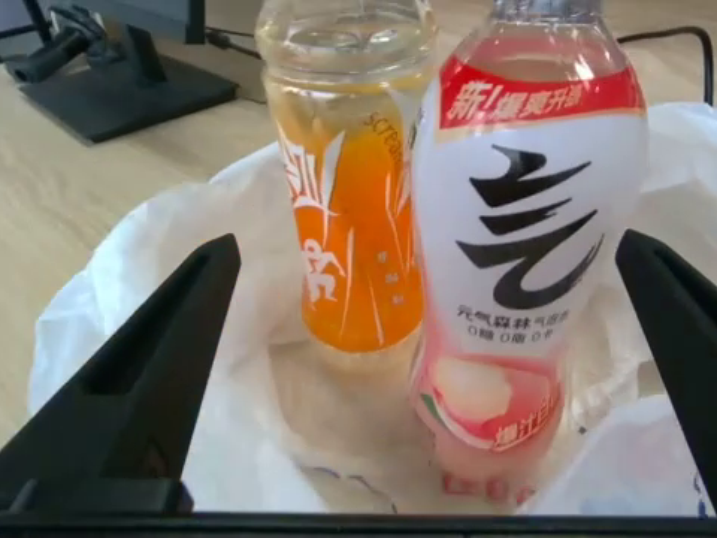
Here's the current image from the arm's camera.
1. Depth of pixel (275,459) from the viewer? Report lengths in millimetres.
158 mm.
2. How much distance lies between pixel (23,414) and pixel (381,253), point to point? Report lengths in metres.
0.203 m.
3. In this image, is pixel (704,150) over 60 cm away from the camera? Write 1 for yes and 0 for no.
0
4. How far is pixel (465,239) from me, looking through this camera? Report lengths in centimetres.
13.1 cm.
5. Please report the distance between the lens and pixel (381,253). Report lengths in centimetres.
21.8 cm.
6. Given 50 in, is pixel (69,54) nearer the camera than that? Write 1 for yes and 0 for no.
1
